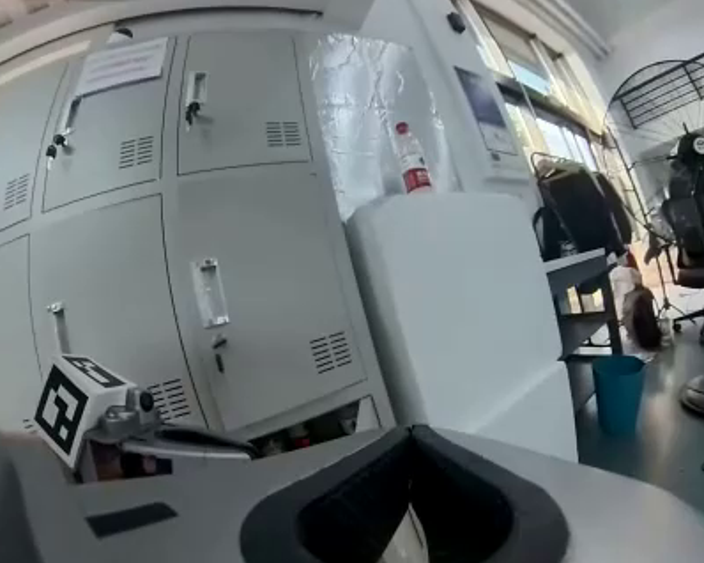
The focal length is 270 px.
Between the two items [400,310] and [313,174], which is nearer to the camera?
[400,310]

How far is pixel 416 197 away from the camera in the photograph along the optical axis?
52.3 cm

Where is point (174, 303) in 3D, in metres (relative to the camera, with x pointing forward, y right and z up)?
(0.424, -0.299, -0.033)

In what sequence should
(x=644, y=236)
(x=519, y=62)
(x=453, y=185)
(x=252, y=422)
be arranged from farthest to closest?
(x=519, y=62) > (x=644, y=236) > (x=453, y=185) > (x=252, y=422)

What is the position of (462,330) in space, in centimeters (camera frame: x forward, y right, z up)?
(50.6, 22.3, -9.9)

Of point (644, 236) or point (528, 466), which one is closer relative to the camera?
point (528, 466)

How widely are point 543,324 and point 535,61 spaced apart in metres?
4.545

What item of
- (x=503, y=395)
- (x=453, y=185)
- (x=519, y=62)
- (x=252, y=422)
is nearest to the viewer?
(x=252, y=422)

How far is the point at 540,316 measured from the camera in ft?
1.947

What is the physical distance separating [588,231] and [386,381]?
1.633 meters

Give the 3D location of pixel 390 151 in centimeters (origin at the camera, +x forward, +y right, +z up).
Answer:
(69.5, 9.4, 35.8)

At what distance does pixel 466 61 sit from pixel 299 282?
6.653 ft

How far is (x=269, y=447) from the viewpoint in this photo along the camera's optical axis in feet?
1.922

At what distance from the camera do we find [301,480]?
0.067 meters

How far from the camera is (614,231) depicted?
1.183 metres

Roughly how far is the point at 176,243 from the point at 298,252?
21.3 cm

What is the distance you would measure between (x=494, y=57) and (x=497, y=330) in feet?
10.432

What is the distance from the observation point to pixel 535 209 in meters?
1.396

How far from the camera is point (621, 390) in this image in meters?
0.644

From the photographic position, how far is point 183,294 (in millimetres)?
431

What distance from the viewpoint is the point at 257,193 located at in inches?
19.28

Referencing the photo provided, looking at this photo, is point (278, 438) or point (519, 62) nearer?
point (278, 438)

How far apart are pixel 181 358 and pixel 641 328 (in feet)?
7.455
